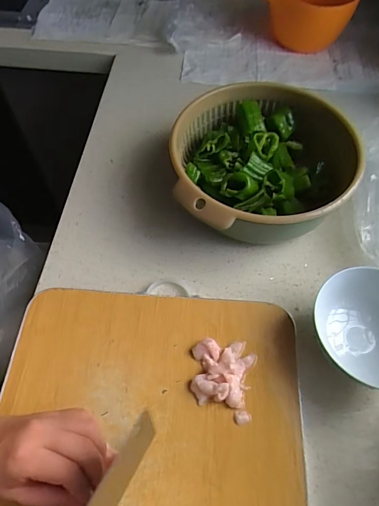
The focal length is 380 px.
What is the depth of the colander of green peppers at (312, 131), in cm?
50.2
